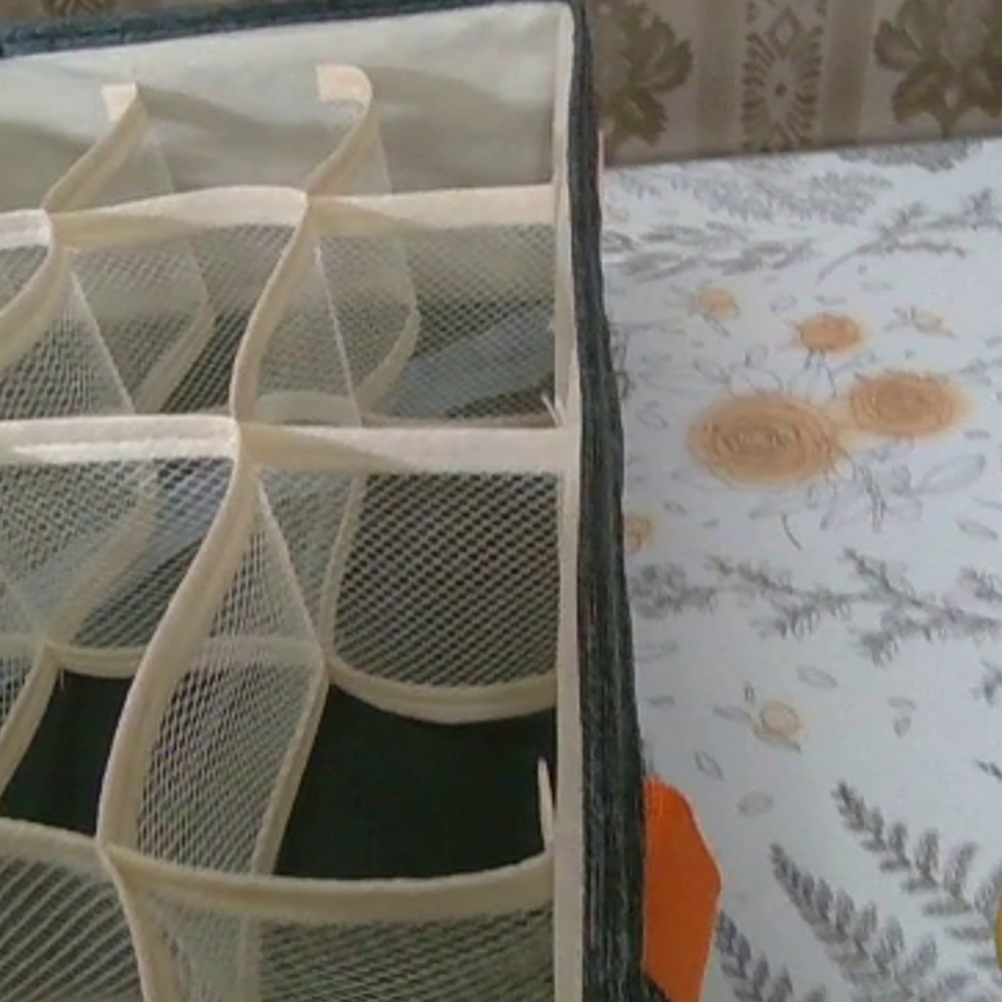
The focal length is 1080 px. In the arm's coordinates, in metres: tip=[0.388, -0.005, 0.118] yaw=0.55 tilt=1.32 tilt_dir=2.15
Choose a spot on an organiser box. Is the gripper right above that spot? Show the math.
Organiser box: pixel (592, 542)
Spot straight below the gripper: below the image
Error right in the image: about 0.016 m
Error up in the image: about 0.055 m
Image right, in the arm's axes = (cos(yaw), sin(yaw)) = (cos(0.55), sin(0.55)) = (0.853, 0.523)
Image up, in the arm's axes = (-sin(yaw), cos(yaw)) = (-0.523, 0.853)
Move = error right * image right + error up * image up = 0.016 * (0.853, 0.523) + 0.055 * (-0.523, 0.853) = (-0.015, 0.055) m
New position = tip + move = (0.388, -0.005) + (-0.015, 0.055) = (0.373, 0.050) m
Length of the move = sqrt((-0.015)^2 + 0.055^2) = 0.057 m
Lined up (within 0.02 m)? 0.057 >= 0.02, so no
